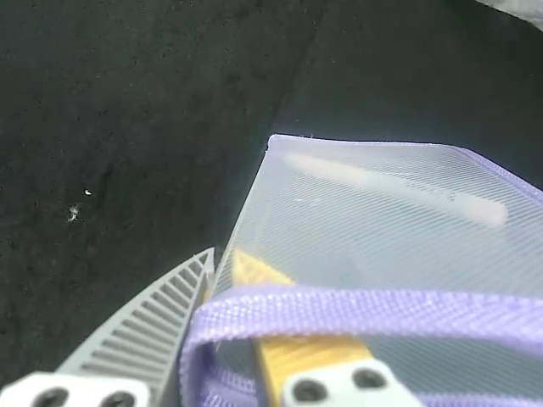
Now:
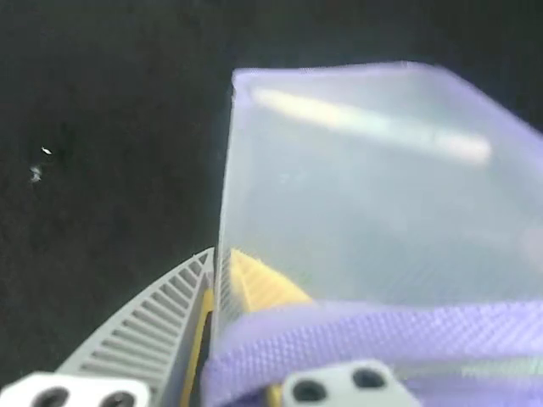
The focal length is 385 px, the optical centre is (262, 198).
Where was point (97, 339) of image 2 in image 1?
on the gripper
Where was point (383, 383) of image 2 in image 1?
on the gripper
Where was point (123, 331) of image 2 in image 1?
on the gripper
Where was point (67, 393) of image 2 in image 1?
on the gripper
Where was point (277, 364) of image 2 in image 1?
moved
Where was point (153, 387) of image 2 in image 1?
on the gripper
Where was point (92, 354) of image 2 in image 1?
on the gripper
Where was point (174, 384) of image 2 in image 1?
on the gripper
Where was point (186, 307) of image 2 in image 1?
on the gripper
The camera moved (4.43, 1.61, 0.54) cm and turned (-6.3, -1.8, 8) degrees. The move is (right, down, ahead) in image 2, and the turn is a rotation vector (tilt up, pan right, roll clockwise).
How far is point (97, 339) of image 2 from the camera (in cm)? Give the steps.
Same point in image 1: it moves with the camera, so can't triangulate
Depth by eye ≈ 8.8 cm
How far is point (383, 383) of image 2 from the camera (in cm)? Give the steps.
Same point in image 1: it moves with the camera, so can't triangulate
Depth by eye ≈ 7.2 cm
